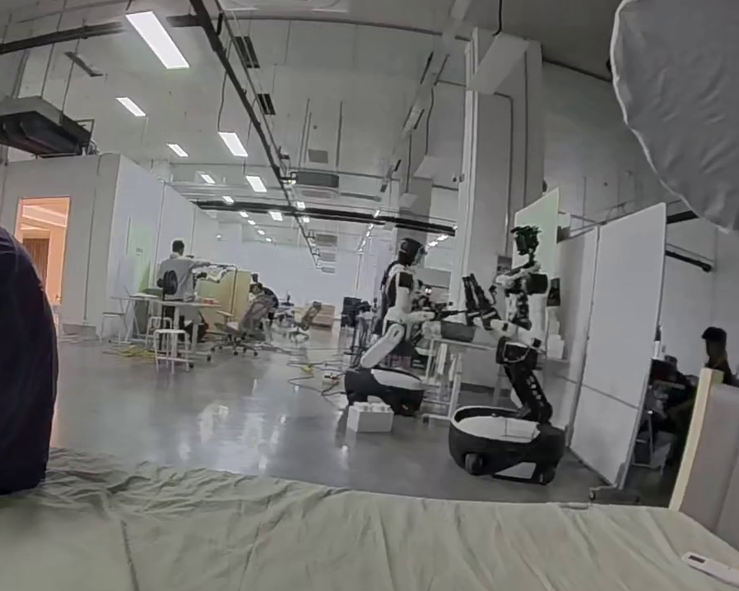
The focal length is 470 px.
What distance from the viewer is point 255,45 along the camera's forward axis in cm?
655.5

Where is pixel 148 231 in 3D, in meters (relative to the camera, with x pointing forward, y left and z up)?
(7.032, 3.494, 1.161)

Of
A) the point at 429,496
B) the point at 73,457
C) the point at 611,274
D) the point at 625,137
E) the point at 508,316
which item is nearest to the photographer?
the point at 73,457

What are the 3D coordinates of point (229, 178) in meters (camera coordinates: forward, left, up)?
(7.530, 2.244, 2.019)

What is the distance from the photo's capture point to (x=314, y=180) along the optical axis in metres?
7.613

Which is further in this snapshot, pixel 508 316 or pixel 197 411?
pixel 197 411

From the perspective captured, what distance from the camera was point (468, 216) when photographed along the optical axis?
244.54 inches

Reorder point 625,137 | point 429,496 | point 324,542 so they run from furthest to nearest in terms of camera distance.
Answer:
point 625,137, point 429,496, point 324,542

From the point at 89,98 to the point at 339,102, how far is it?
3968 mm

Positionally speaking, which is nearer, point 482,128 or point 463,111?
point 482,128

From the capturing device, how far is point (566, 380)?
365.3 centimetres

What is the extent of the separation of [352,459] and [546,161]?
5.914 m

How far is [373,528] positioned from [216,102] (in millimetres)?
7474

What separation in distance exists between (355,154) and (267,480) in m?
7.465

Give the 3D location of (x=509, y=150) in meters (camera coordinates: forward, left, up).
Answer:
(6.226, -1.950, 2.012)

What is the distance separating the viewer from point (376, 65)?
6702 millimetres

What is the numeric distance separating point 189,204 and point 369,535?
290.30 inches

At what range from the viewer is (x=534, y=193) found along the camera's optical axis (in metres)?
6.208

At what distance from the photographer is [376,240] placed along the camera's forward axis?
7314 millimetres

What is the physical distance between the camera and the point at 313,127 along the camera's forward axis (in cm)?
768.2

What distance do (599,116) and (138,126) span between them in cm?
734.2

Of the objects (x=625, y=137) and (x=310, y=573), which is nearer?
(x=310, y=573)

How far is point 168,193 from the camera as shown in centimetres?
724.6
